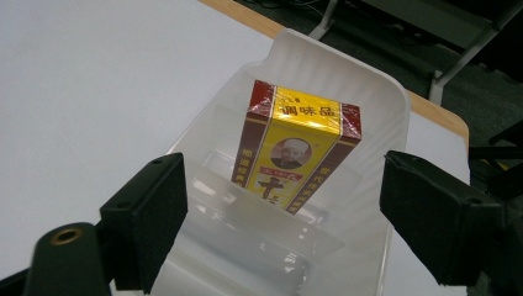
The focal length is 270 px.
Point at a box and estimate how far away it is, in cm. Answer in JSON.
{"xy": [302, 126], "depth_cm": 13.2}
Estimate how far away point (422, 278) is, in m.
0.236
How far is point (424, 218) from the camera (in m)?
0.074
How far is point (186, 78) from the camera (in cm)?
30.4
